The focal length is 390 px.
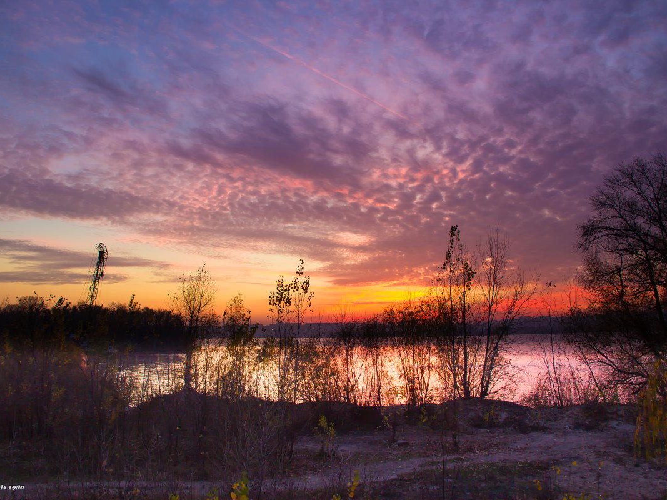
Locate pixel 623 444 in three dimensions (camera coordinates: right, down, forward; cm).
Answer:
(756, 510, 1050)

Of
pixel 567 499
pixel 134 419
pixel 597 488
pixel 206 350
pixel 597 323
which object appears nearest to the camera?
pixel 567 499

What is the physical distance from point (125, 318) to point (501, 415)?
27.2 m

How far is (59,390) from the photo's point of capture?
45.6ft

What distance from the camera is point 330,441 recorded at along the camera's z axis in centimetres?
1315

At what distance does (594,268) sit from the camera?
66.2 ft

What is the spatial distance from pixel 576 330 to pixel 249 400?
62.6ft

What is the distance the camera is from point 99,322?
55.0ft

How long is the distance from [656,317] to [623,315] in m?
1.30

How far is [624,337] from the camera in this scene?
19045 millimetres

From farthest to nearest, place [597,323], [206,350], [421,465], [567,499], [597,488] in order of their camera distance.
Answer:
[597,323], [206,350], [421,465], [597,488], [567,499]

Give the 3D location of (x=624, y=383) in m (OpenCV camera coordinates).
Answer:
(13.56, 6.24, 18.74)

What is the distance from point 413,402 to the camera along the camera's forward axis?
17.6 m

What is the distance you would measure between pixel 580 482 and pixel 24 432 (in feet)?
54.1

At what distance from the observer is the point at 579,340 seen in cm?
2105

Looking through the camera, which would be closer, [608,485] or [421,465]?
[608,485]

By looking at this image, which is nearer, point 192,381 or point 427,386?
point 192,381

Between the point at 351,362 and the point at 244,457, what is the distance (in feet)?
44.3

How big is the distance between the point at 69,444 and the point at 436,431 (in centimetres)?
1201

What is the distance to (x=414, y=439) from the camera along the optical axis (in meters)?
14.1

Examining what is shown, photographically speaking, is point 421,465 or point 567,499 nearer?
point 567,499

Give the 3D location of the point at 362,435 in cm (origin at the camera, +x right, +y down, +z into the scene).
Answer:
(112, 725, 1531)

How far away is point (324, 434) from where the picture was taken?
1522cm
